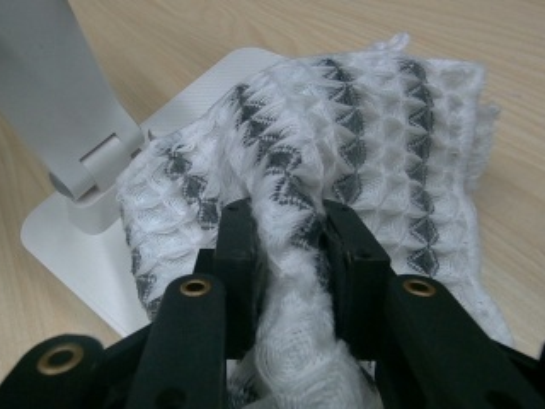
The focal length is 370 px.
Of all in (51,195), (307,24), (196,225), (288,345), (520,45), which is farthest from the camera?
(307,24)

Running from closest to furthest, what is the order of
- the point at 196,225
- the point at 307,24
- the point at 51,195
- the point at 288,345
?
1. the point at 288,345
2. the point at 196,225
3. the point at 51,195
4. the point at 307,24

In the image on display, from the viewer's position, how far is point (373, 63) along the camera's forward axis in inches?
4.71

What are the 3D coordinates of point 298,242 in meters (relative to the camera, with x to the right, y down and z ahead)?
(0.006, 0.008, 0.080)

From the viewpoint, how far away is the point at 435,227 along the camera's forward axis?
119mm

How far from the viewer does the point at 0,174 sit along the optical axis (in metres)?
0.202

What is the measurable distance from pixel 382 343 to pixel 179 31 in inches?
11.39

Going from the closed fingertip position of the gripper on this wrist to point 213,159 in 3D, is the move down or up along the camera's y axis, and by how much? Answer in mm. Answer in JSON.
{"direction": "up", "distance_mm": 20}

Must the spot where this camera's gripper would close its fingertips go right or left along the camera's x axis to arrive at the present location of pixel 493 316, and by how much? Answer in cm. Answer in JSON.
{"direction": "right", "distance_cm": 5.7}

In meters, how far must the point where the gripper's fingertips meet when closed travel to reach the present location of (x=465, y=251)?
0.061

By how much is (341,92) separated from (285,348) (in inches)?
2.77

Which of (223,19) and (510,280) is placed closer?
(510,280)

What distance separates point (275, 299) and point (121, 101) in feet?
0.682

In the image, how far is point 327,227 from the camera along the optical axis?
87mm

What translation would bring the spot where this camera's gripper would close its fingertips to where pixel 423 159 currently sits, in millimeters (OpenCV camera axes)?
(48, -22, 15)

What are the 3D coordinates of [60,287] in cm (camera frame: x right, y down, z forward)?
(-9.3, 3.6, 15.6)

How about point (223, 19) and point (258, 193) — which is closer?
point (258, 193)

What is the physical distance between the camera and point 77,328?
14.4 cm

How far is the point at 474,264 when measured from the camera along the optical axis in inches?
4.79

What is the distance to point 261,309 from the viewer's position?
0.259ft

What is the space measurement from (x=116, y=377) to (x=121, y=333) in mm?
91

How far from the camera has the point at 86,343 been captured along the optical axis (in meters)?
0.057

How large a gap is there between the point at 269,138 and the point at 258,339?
47 millimetres

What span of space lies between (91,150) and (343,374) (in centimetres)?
12.9

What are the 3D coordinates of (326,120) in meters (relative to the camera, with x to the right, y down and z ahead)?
(0.014, -0.022, 0.097)

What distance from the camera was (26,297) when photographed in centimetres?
15.4

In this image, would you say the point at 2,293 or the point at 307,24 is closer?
the point at 2,293
